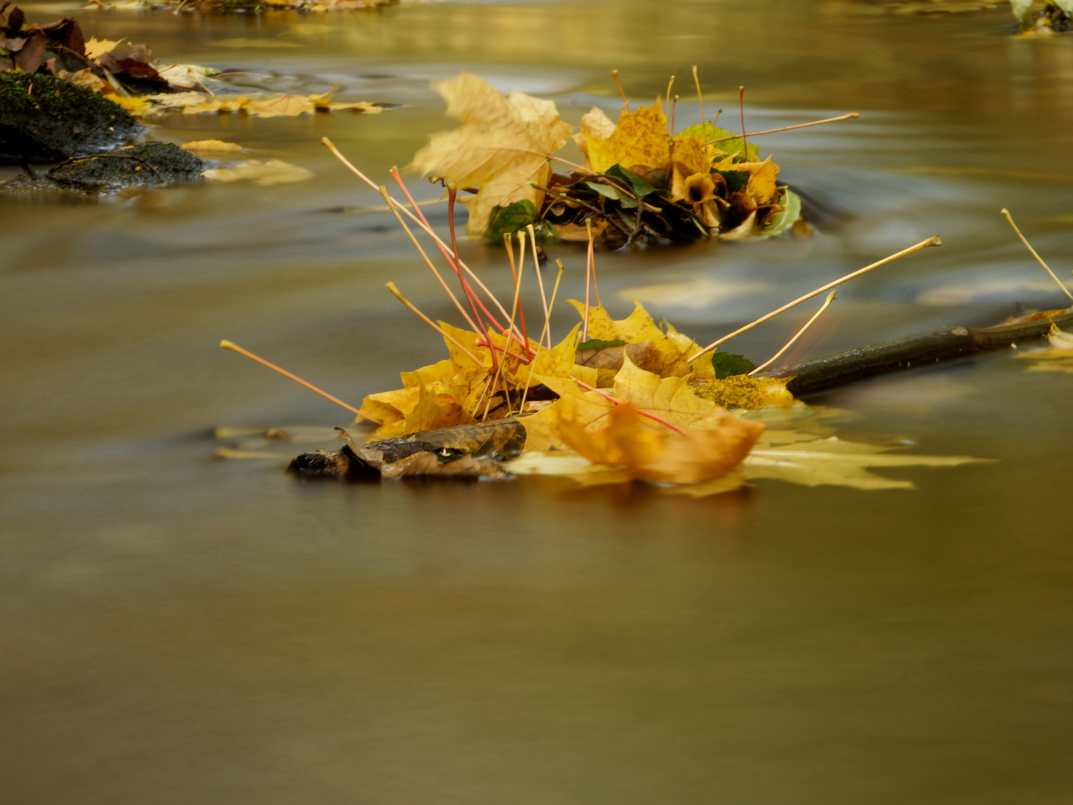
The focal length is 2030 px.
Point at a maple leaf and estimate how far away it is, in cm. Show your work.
Location: (840, 464)
Edge pixels: (743, 464), (986, 461)
Size in the image = √((986 - 743)² + (464 - 461)²) = 243 px
Real size ≈ 13.9 cm
Depth = focal length × real size / size in the image = 2030 × 13.9 / 243 = 116.1 cm
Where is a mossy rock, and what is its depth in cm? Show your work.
Location: (118, 170)
Edge pixels: (4, 186), (204, 161)
Size in the image = √((204 - 4)² + (186 - 161)²) = 202 px
Real size ≈ 20.1 cm
Depth = focal length × real size / size in the image = 2030 × 20.1 / 202 = 202.0 cm
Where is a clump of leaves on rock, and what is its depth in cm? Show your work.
Location: (609, 176)
Edge pixels: (427, 145), (799, 202)
Size in the image = √((799 - 427)² + (202 - 145)²) = 376 px
Real size ≈ 32.1 cm
Depth = focal length × real size / size in the image = 2030 × 32.1 / 376 = 173.3 cm
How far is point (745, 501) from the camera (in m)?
1.11
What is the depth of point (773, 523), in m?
1.09
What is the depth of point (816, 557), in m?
1.06
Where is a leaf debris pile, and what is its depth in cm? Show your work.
Location: (571, 386)
Edge pixels: (228, 341), (950, 463)
Size in the image = √((950 - 228)² + (463 - 341)²) = 732 px
Real size ≈ 42.3 cm
Depth = focal length × real size / size in the image = 2030 × 42.3 / 732 = 117.3 cm
